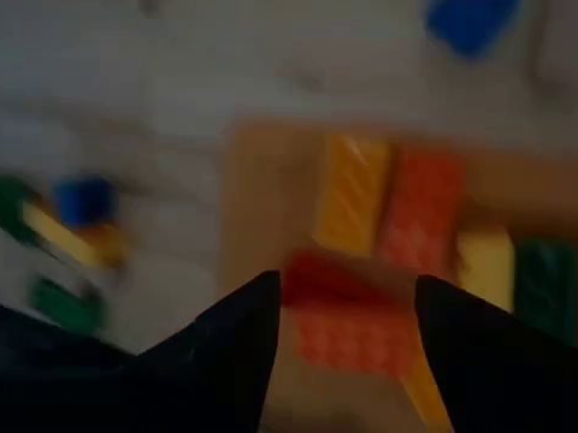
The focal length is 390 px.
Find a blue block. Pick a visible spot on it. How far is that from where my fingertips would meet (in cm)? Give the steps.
Where the fingertips would meet: pixel (353, 284), depth ≈ 10.9 cm
Blue block: pixel (86, 194), depth ≈ 28.6 cm
Ahead = object depth - fingertip depth = 28.6 - 10.9 = 17.7 cm
Right of the fingertips ≈ -17.9 cm
Down from the fingertips ≈ -3.6 cm
Total distance = √(ahead² + right² + down²) = √(17.7² + (-17.9)² + (-3.6)²) = 25.4 cm
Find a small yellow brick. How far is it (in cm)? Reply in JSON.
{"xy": [487, 254], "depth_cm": 19.3}
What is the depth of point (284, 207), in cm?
26.0
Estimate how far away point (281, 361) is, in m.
0.295
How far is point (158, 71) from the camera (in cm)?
26.7
